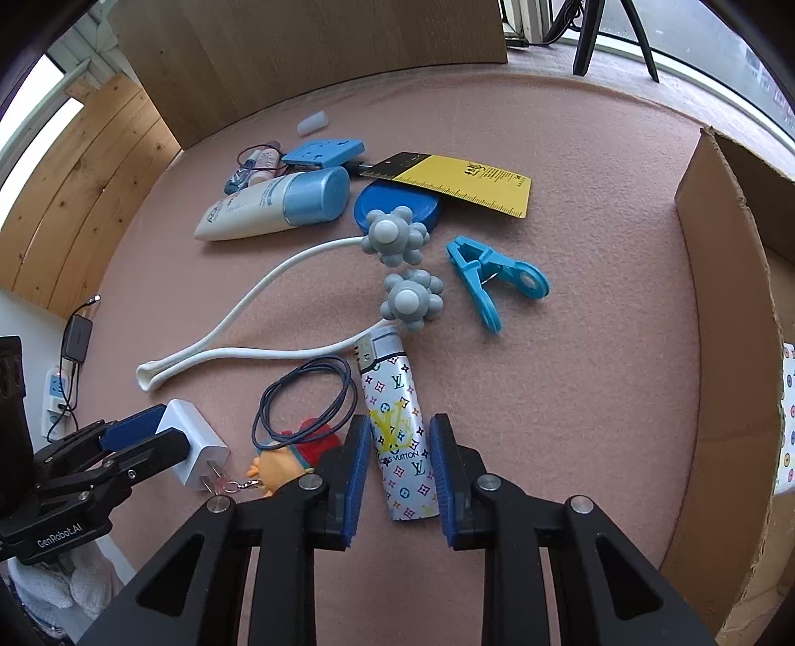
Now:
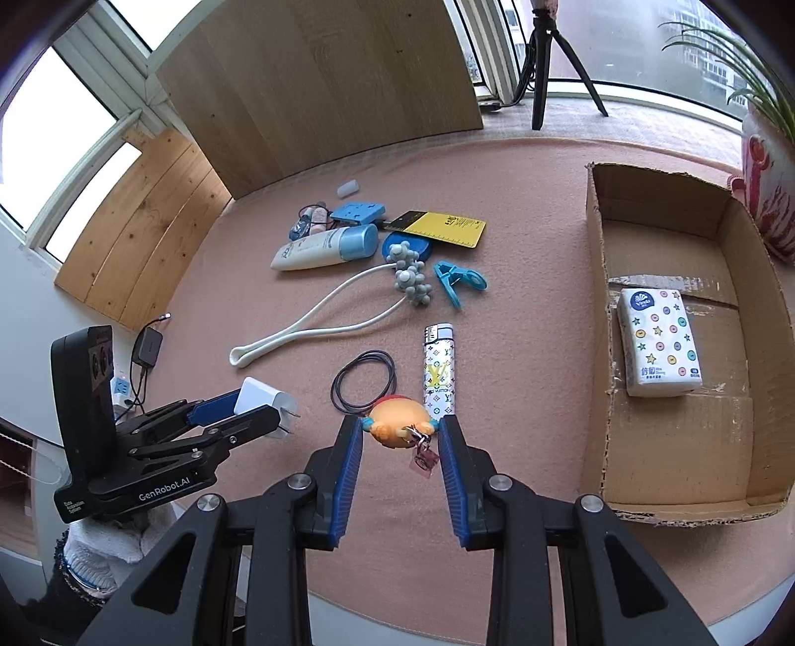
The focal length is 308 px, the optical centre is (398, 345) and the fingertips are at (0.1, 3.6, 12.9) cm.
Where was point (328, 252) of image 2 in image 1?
[266, 212]
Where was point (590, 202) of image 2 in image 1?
[710, 186]
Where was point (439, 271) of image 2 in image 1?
[460, 256]
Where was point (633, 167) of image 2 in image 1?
[743, 149]
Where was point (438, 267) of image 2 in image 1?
[457, 247]
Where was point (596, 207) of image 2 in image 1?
[743, 200]
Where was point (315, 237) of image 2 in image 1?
[253, 189]
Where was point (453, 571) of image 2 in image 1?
out of view
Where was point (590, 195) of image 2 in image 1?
[707, 175]
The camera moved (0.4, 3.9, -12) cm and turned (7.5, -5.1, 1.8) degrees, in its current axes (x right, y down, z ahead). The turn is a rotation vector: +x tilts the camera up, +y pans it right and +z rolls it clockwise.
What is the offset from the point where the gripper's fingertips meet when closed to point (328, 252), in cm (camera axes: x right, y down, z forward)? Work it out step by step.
In image 1: (266, 212)
Lens distortion: too large to triangulate
Depth ≈ 30.3 cm
Right of the camera ≈ -7.3 cm
Down from the camera ≈ -9.6 cm
Offset = (right, down, depth) − fingertips = (-7.3, -9.6, 30.3) − (0.1, 3.6, 12.9) = (-7.4, -13.2, 17.4) cm
Is that point where the fingertips would close? no
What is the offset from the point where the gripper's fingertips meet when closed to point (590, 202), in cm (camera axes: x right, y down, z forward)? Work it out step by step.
In image 1: (710, 186)
Lens distortion: too large to triangulate
Depth ≈ 19.0 cm
Right of the camera ≈ 15.2 cm
Down from the camera ≈ -11.3 cm
Offset = (right, down, depth) − fingertips = (15.2, -11.3, 19.0) − (0.1, 3.6, 12.9) = (15.1, -14.9, 6.1) cm
Is that point where the fingertips would close? no
